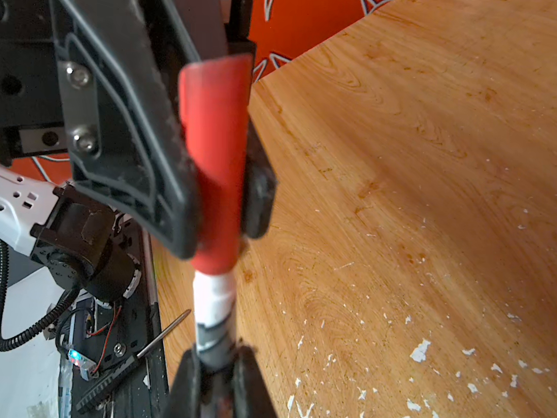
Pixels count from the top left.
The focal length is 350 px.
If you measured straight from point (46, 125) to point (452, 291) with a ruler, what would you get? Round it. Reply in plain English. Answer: A string stretched from point (46, 125) to point (452, 291) would measure 34 cm.
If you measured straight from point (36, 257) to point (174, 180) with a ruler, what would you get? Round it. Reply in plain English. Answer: A string stretched from point (36, 257) to point (174, 180) would measure 36 cm.
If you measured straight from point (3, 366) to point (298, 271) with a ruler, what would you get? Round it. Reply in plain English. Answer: A string stretched from point (3, 366) to point (298, 271) would measure 41 cm.
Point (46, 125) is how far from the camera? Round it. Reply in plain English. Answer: The distance from the camera to point (46, 125) is 11 cm.
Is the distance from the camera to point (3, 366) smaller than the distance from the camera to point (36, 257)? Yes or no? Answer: no
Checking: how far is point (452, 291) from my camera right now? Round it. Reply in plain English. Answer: Relative to the camera, point (452, 291) sits at a depth of 35 cm.
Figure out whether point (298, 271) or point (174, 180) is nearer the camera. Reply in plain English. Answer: In the comparison between point (174, 180) and point (298, 271), the closer to the camera is point (174, 180).
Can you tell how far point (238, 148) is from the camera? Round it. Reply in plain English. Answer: Seen from the camera, point (238, 148) lies at a depth of 6 cm.
